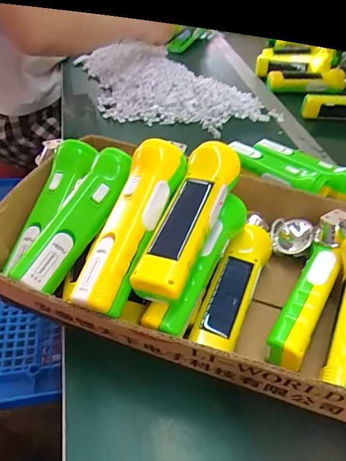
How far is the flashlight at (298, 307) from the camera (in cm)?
36.7
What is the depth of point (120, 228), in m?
0.319
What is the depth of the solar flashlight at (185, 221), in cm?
34.3
